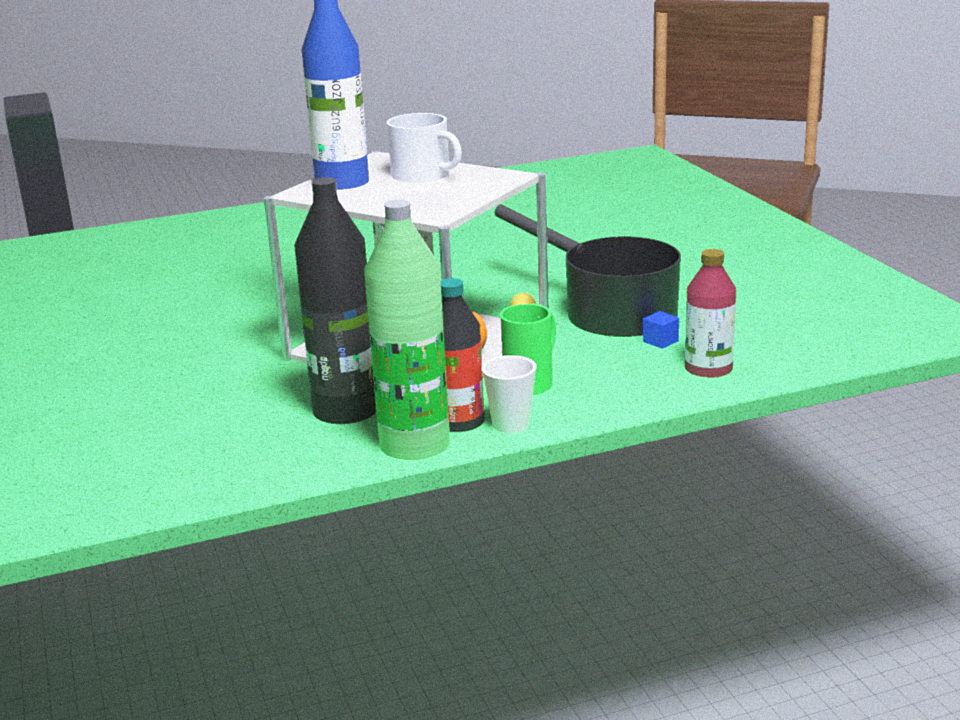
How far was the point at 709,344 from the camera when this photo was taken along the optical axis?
1.708 m

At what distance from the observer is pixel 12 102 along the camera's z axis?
2756 mm

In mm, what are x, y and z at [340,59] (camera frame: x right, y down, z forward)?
(-183, -395, 1687)

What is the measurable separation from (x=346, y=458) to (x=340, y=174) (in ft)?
1.360

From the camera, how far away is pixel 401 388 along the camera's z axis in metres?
1.519

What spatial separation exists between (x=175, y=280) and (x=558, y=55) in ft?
9.117

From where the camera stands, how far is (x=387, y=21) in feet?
15.782

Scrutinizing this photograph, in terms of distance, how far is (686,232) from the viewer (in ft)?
7.396

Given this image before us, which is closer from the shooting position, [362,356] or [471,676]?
[362,356]

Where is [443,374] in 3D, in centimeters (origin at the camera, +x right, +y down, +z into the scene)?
(-4.4, 1.7, 154.4)

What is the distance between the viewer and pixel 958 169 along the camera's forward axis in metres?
4.304

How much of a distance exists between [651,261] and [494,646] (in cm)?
74.7

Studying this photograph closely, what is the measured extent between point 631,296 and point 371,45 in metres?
3.295

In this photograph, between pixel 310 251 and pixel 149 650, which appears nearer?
pixel 310 251

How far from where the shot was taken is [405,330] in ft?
4.878

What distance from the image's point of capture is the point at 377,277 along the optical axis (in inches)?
57.86

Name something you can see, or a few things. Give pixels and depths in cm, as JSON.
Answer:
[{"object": "bottle", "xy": [710, 318], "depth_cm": 169.2}, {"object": "cube", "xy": [661, 330], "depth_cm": 180.8}]

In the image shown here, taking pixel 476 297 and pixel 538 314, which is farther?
pixel 476 297
